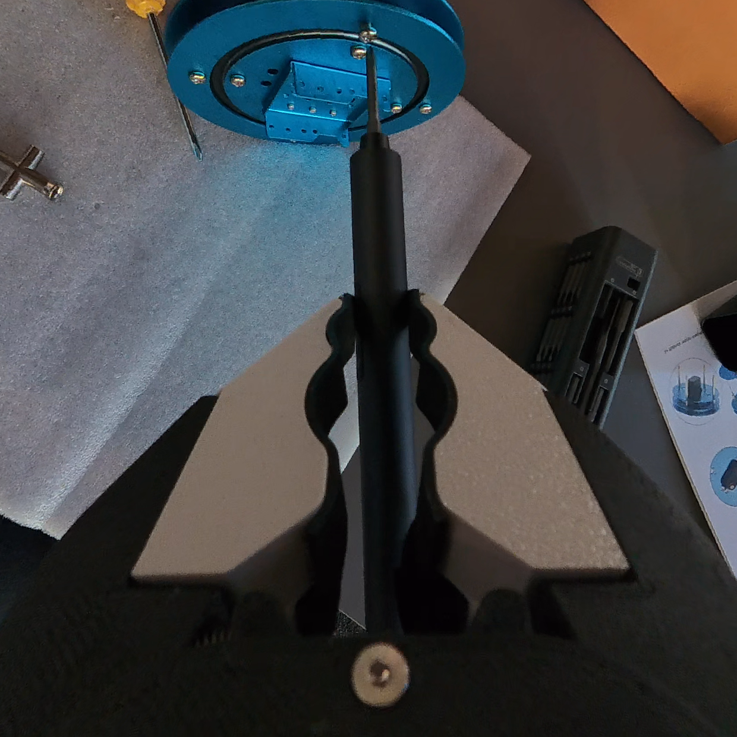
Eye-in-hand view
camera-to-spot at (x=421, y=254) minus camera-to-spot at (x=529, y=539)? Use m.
How much farther the spot at (x=421, y=254) is than the spot at (x=529, y=539) from the camera: 0.205 meters.
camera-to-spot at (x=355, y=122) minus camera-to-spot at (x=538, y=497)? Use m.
How much farther the spot at (x=355, y=122) is than the spot at (x=538, y=497) from the camera: 0.151 meters.
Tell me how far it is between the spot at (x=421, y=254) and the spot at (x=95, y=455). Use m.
Taking depth into account, the spot at (x=421, y=254) and the spot at (x=95, y=455) are 0.195 meters apart.
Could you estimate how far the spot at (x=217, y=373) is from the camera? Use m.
From where the picture was taken, the spot at (x=217, y=373) is about 0.244 meters away.
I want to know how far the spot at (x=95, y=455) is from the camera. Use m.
In this image, the depth of the spot at (x=95, y=455) is roughly 0.232 meters.
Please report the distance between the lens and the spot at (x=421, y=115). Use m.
Looking through the camera, the spot at (x=421, y=115) is about 0.225 meters away.
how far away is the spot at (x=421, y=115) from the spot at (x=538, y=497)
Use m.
The spot at (x=538, y=497) and the spot at (x=421, y=115) are 0.208 meters apart.
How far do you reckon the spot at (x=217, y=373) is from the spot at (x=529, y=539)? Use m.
distance from the spot at (x=217, y=373) to the spot at (x=529, y=539) is roughly 0.203 meters
